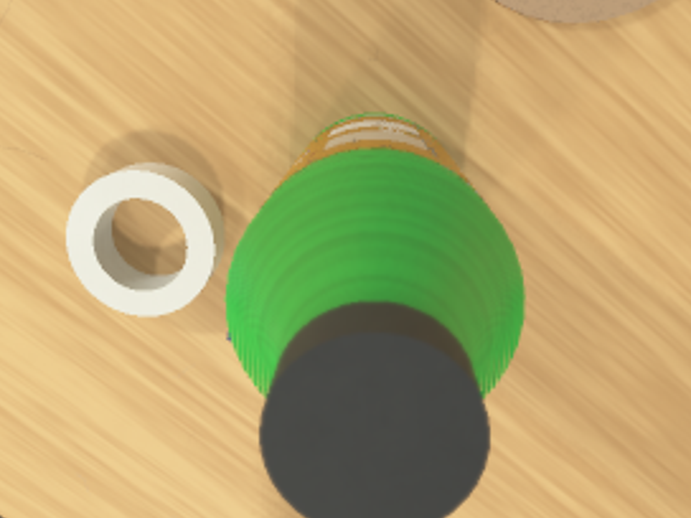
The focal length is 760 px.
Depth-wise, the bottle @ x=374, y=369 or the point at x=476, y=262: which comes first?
bottle @ x=374, y=369

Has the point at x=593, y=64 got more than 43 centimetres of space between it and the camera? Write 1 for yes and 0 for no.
0

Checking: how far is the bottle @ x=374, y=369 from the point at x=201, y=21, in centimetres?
19.2

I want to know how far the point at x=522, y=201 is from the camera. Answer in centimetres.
26.7

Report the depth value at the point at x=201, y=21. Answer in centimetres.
25.6

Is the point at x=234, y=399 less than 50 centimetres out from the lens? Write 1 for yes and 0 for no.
1

